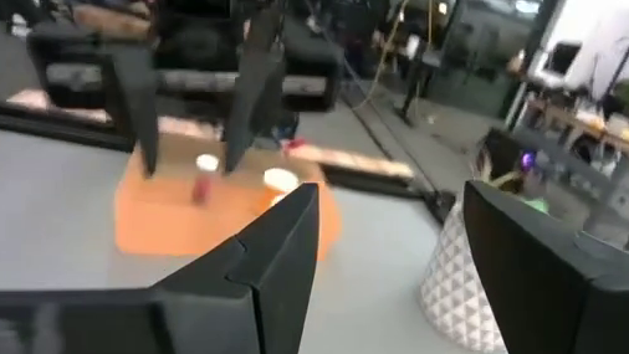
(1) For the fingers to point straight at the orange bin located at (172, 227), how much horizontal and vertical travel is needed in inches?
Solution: Jog 8.3 inches to the left and 7.3 inches down.
